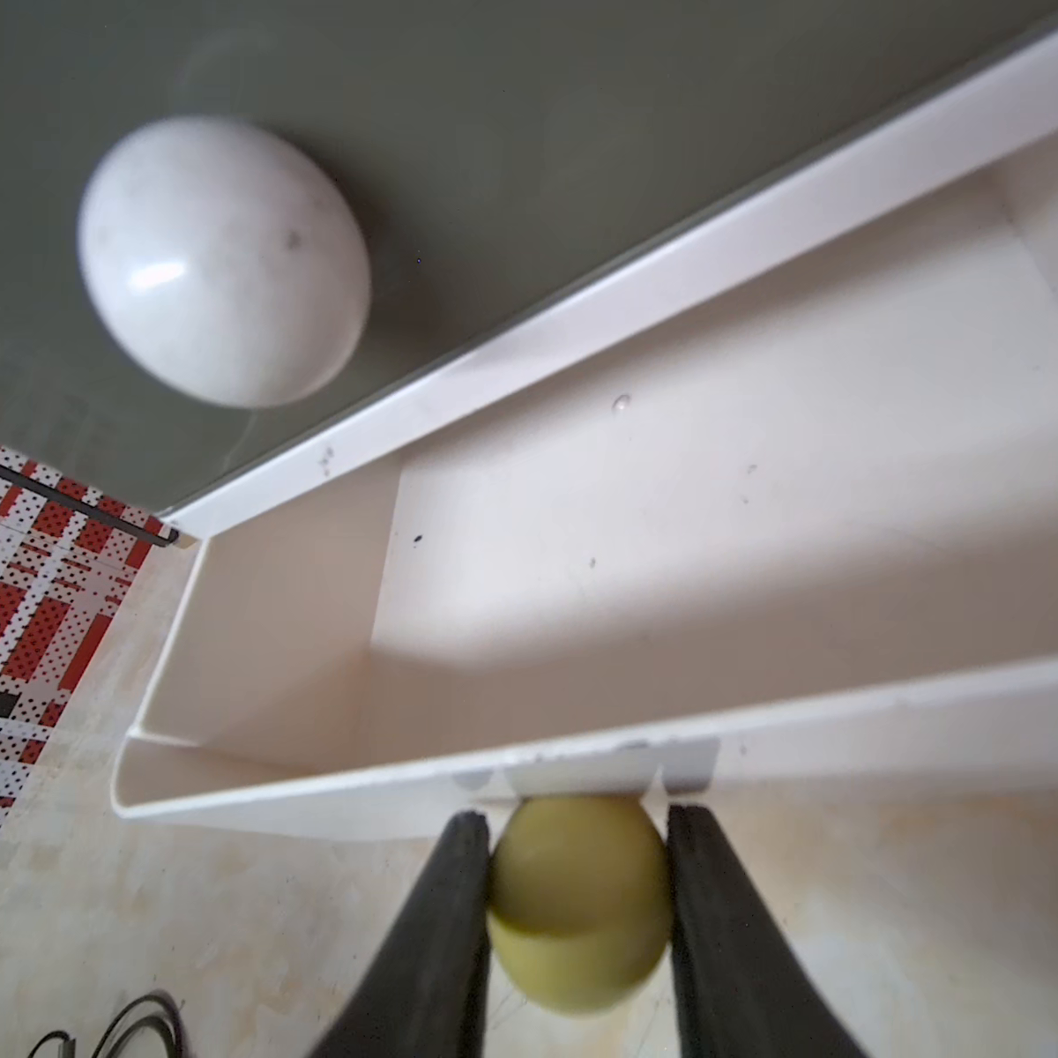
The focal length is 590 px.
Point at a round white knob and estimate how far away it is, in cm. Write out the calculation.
Pixel: (225, 262)
Edges: (161, 379), (285, 143)
Span in pixels = √((285 - 161)² + (379 - 143)²) = 267 px
Physical span ≈ 2.9 cm
Depth = focal length · physical span / span in pixels = 590 · 2.9 / 267 = 6.4 cm
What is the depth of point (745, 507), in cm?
12.9
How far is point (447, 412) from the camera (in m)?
0.11
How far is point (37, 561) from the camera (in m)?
0.55
